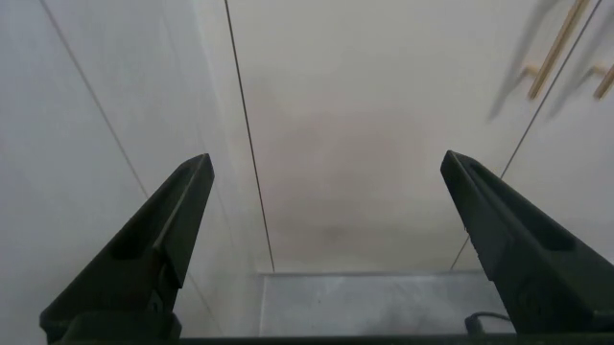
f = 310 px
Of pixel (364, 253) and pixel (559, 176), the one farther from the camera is pixel (364, 253).
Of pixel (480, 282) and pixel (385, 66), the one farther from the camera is pixel (480, 282).
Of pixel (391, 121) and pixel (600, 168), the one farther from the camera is pixel (600, 168).
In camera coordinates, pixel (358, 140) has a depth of 43.7 centimetres.
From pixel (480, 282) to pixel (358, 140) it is 58.5 centimetres.
